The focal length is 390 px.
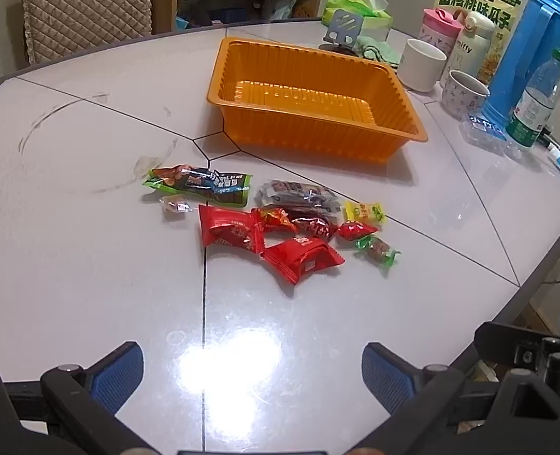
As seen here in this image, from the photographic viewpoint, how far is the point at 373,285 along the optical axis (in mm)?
382

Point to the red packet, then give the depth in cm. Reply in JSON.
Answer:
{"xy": [302, 257], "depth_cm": 35.2}

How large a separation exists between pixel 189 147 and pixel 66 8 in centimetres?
93.5

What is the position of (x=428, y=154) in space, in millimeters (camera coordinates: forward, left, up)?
(561, -230, 114)

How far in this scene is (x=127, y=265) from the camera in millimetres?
344

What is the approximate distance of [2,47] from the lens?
1061mm

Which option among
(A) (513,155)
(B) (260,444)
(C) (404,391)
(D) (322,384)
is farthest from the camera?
(A) (513,155)

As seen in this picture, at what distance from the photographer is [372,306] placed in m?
0.366

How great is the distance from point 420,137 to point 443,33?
40.7 centimetres

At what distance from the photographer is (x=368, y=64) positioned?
0.583 metres

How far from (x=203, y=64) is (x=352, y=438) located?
599mm

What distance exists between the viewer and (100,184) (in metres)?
0.402

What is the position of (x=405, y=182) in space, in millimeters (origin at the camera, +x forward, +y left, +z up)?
(500, -169, 62)

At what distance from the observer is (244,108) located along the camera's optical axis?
0.423 metres

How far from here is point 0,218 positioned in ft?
1.138

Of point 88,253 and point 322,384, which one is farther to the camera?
point 88,253

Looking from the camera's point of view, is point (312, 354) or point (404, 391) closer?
point (404, 391)

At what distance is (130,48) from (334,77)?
1.234ft
